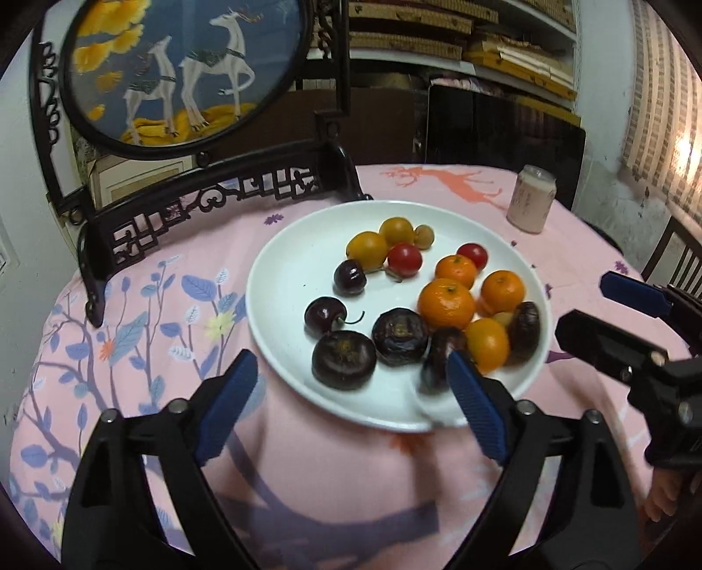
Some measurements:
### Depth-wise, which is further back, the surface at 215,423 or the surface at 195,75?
the surface at 195,75

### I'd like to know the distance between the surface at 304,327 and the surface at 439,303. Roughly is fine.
0.10m

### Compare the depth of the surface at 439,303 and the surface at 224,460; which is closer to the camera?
the surface at 224,460

